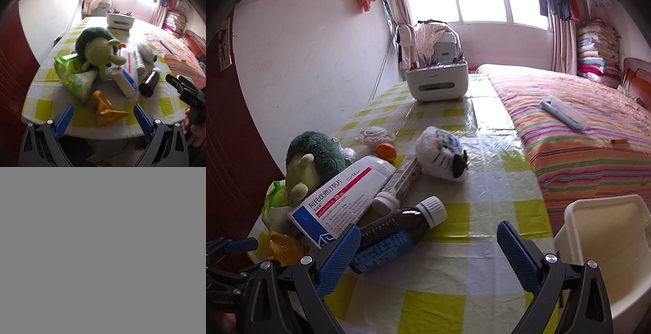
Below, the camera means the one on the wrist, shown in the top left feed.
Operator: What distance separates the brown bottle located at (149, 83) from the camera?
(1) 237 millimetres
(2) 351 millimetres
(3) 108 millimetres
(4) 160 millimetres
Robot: 4
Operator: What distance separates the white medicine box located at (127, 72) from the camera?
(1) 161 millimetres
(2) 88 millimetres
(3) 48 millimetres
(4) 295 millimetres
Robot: 1
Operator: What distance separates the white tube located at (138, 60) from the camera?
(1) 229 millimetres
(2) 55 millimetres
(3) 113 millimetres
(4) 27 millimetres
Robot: 1
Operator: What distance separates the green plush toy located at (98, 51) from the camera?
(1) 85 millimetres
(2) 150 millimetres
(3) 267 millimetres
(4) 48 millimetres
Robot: 2
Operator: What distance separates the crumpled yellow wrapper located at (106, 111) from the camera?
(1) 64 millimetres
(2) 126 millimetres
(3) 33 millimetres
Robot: 2
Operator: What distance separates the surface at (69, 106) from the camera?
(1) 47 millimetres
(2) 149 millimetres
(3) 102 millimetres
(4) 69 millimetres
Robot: 3
